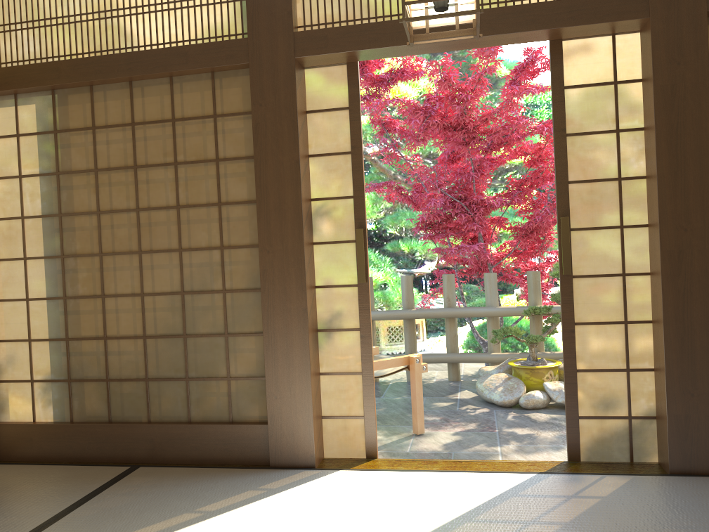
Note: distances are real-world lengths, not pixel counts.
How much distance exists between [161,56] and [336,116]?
1.04m

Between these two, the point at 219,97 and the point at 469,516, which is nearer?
the point at 469,516

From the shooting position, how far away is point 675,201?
119 inches

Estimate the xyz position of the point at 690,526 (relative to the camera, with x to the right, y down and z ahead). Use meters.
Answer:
(1.34, 1.03, 2.48)

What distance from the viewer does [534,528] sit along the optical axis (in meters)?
2.53

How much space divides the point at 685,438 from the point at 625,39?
2.03 metres

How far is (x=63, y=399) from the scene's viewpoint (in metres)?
3.77

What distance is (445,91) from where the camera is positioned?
598 centimetres

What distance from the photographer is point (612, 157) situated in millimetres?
3254

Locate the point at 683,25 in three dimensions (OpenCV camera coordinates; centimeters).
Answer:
(158, -115, 299)

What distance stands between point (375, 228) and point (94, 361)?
6208 mm

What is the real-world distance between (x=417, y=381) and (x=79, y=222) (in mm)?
2389

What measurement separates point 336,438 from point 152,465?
3.49ft

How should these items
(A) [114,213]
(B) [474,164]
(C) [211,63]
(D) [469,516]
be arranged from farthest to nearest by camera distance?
1. (B) [474,164]
2. (A) [114,213]
3. (C) [211,63]
4. (D) [469,516]

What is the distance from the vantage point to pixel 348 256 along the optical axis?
139 inches

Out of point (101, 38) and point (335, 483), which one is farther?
point (101, 38)

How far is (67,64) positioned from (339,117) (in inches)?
63.5

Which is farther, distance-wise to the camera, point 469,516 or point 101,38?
point 101,38

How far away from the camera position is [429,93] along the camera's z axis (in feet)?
19.4

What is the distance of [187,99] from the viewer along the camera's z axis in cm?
357

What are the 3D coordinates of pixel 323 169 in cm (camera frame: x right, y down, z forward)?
(-18, -55, 355)

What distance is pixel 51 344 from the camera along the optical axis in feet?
12.4

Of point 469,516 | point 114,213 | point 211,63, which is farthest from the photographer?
point 114,213
